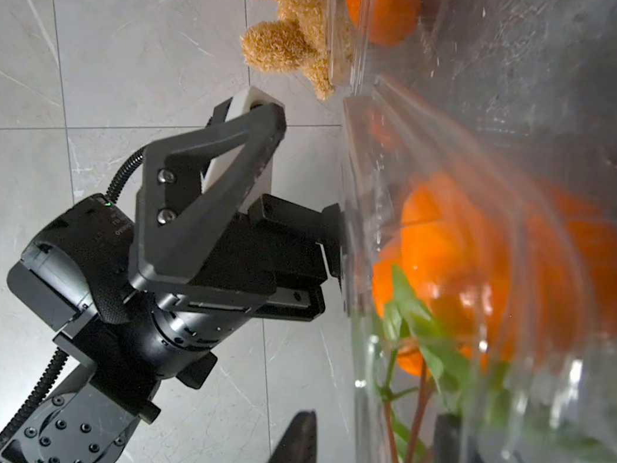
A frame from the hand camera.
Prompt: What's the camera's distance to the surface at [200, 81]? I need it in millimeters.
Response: 600 mm

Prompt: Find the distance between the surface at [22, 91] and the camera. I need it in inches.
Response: 23.9 in

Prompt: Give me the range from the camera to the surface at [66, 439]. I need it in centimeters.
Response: 27.5 cm

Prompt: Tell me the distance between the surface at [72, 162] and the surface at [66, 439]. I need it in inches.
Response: 17.4 in

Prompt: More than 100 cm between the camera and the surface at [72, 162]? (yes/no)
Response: no

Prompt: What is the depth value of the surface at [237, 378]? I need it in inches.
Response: 26.4 in

